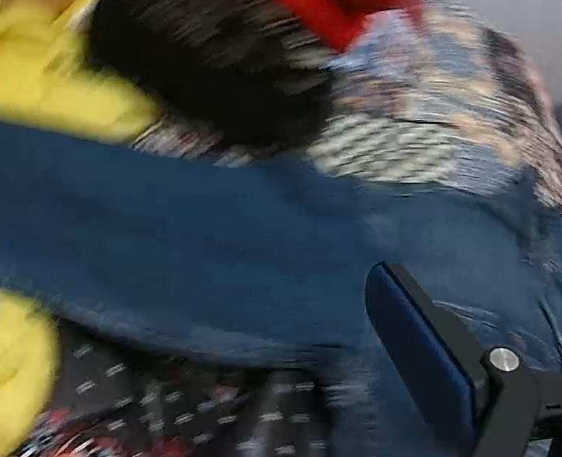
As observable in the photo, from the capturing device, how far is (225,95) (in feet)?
1.20

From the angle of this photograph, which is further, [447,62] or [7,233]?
[447,62]

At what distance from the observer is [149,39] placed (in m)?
0.32

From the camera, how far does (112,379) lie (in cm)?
22.2

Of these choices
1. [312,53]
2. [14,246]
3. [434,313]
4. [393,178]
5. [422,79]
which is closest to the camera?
[434,313]

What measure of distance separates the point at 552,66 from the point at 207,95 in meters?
1.71

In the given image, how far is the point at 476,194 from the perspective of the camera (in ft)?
1.39

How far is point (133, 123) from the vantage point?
0.34 metres

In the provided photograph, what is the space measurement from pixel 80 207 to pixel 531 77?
85.9cm

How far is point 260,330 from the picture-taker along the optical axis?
249mm

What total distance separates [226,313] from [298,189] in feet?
0.43

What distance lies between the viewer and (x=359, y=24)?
333 mm

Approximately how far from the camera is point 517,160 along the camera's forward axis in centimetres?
52.1

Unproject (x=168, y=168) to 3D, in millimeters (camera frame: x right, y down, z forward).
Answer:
(-80, -43, 308)

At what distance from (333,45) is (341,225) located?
0.14 meters

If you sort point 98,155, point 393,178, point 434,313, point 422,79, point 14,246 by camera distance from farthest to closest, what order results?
point 422,79 > point 393,178 > point 98,155 > point 14,246 > point 434,313

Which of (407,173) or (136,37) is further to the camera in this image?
(407,173)

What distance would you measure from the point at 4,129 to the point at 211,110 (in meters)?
0.18

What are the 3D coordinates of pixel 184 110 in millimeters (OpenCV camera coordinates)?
(-87, -106, 386)

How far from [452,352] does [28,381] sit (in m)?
0.19

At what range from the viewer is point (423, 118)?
502 millimetres

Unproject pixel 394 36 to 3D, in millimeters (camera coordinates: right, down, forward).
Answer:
(192, -290, 646)

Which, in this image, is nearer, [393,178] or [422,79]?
[393,178]
